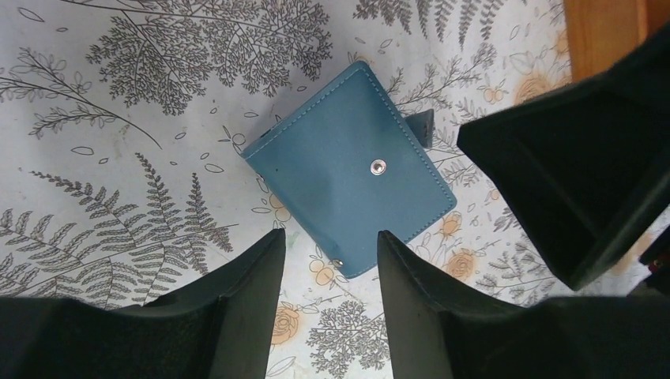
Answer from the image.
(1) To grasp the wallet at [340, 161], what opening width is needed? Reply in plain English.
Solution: Just about 3.6 inches.
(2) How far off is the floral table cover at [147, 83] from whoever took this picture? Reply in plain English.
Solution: The floral table cover at [147, 83] sits about 6.5 inches away.
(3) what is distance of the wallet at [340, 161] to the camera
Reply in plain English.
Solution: I'd estimate 7.1 inches.
